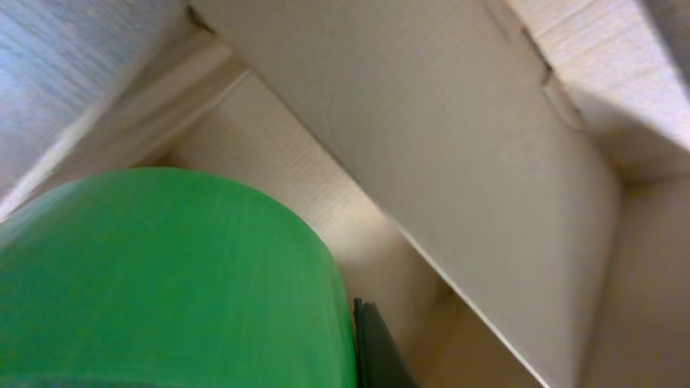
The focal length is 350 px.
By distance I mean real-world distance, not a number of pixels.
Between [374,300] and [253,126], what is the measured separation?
0.138 metres

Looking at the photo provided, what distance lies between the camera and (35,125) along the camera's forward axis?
19.9cm

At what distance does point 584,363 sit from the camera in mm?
155

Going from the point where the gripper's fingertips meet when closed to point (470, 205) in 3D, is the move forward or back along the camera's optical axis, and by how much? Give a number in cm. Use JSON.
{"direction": "forward", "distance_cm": 4.2}

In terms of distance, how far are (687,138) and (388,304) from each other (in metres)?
0.192

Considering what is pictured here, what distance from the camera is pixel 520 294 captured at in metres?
0.143

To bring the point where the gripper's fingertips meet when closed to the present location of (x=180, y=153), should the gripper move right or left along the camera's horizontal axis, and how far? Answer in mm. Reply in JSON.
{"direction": "left", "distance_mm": 95}

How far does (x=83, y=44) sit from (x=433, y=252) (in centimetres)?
21.0

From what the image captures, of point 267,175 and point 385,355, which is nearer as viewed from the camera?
point 385,355

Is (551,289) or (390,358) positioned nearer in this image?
(390,358)

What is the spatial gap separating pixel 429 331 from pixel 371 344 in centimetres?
19.7

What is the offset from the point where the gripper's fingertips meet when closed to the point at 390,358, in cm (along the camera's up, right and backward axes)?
(0.4, 0.9, 3.1)

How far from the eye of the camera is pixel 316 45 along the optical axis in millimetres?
111

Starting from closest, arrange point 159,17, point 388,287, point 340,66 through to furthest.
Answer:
point 340,66 → point 159,17 → point 388,287

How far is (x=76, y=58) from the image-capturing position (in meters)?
0.189

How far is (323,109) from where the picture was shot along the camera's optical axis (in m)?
0.109

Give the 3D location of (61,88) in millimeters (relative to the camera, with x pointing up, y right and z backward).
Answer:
(58, -157, -194)

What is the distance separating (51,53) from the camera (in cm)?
18.8

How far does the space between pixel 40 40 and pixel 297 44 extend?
17.2 centimetres

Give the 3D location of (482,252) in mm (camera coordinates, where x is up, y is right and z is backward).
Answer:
(-23, 55, -136)

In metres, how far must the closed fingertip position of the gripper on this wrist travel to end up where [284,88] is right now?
0.068

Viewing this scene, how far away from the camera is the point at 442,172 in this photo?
131 millimetres

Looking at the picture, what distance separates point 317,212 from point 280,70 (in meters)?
0.125

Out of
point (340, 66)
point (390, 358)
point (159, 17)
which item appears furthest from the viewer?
point (159, 17)

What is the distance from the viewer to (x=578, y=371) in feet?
0.502

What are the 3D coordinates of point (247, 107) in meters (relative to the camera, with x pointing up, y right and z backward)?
(0.049, -0.054, -0.199)
